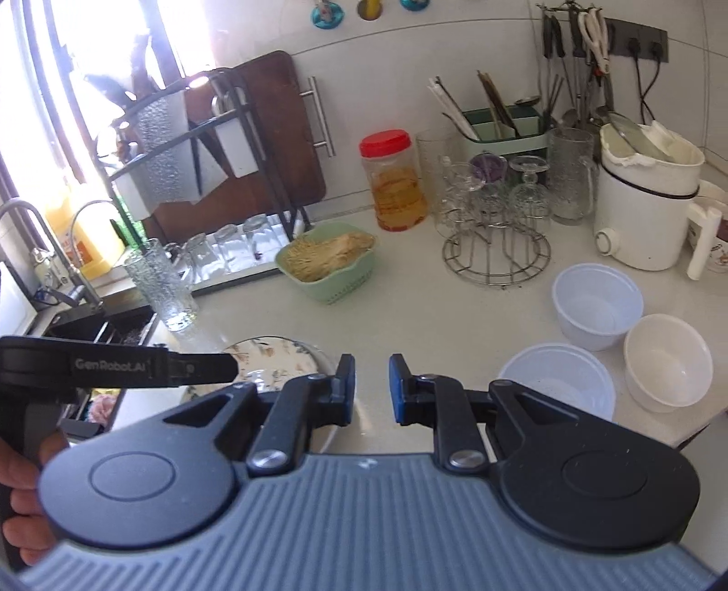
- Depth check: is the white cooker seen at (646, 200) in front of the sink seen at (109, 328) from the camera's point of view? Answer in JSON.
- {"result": true}
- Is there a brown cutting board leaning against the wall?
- Yes, a brown cutting board is leaning against the wall.
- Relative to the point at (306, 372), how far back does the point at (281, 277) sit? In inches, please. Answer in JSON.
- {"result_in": 8.7}
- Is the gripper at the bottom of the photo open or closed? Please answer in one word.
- Open
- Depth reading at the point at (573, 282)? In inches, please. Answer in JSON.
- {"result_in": 14.5}
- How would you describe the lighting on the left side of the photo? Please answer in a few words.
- Very bright, overexposed window light
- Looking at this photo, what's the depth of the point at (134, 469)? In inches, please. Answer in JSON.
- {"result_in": 1.7}
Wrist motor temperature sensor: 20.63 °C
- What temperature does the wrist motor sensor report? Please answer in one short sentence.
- The wrist motor sensor reports 20.63 °C.
